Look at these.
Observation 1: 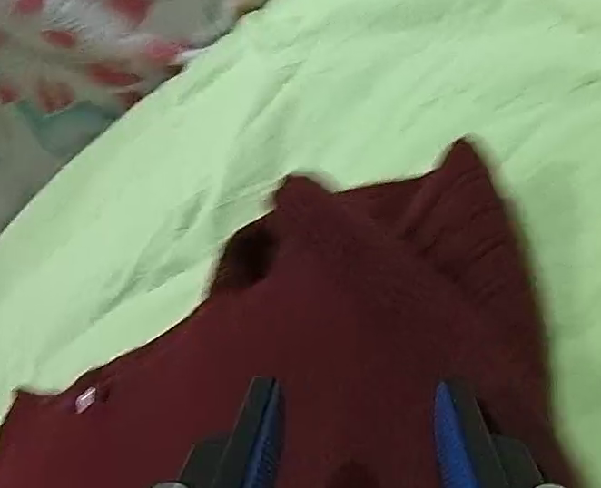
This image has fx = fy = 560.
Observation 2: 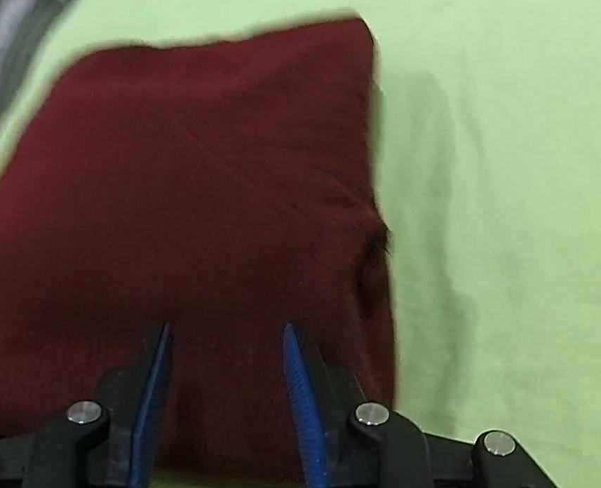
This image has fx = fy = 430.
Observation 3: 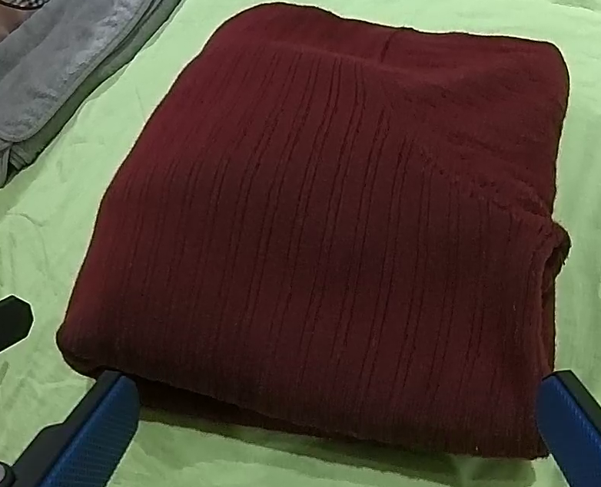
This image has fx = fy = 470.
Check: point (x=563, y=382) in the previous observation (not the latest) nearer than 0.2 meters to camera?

Yep

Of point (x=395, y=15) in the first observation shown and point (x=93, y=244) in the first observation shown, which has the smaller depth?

point (x=395, y=15) in the first observation shown

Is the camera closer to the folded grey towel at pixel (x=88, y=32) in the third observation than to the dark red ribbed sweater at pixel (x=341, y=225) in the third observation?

Nope

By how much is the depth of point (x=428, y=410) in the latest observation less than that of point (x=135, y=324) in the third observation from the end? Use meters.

0.200

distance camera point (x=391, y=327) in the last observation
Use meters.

0.170

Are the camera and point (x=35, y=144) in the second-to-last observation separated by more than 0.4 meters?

Nope

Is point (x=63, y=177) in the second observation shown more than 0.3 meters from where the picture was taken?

Nope

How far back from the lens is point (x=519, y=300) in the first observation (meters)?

0.142

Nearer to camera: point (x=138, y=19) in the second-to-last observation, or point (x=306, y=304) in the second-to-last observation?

point (x=306, y=304) in the second-to-last observation

